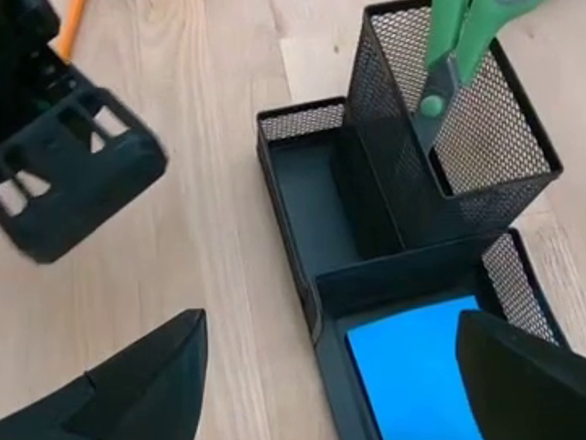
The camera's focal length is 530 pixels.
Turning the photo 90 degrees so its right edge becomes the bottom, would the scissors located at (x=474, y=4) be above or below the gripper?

Below.

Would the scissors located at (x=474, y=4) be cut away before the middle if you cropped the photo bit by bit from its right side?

Yes.

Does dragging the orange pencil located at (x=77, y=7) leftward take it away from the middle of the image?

Yes.

